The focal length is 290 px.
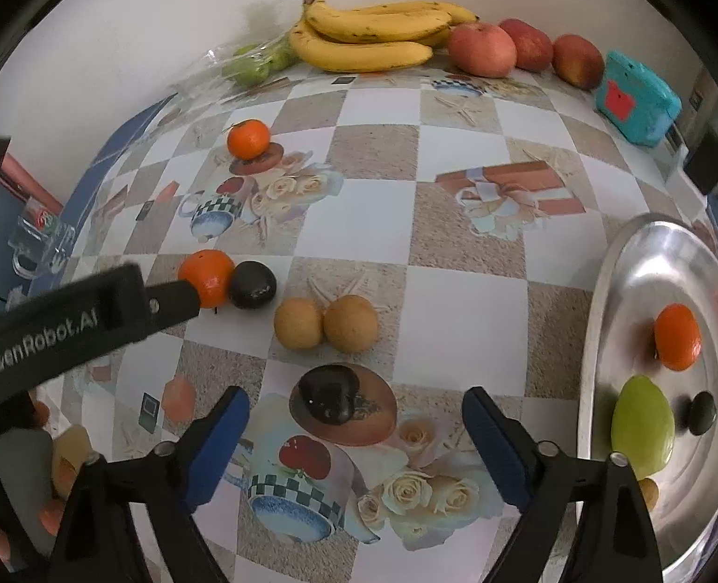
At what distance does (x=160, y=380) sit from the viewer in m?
0.152

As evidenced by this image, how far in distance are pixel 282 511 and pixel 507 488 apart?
110mm

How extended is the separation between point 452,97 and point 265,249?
8.23 inches

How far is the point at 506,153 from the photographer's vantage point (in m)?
0.172

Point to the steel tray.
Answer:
(602, 317)

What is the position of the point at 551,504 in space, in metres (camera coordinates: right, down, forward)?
(0.047, 0.050, 0.043)

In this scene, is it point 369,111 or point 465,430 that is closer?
point 465,430

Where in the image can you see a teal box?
(638, 104)

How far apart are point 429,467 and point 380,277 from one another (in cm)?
9.9

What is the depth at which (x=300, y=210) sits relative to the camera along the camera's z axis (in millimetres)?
181

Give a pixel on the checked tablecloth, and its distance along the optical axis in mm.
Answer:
[448, 294], 143 mm

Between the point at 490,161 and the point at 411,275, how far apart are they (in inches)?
4.22

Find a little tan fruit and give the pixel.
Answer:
(648, 494)

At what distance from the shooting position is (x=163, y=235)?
204mm

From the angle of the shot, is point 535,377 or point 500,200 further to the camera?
point 500,200

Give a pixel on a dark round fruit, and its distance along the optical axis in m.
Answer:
[253, 285], 0.144 m

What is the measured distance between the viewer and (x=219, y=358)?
15.1cm

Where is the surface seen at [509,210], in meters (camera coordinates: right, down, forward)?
(0.092, -0.051, 0.155)

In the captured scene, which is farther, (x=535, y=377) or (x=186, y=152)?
(x=186, y=152)

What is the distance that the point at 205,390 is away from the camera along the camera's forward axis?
0.144 meters

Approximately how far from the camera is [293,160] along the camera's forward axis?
0.665 feet

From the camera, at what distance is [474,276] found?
0.144 metres
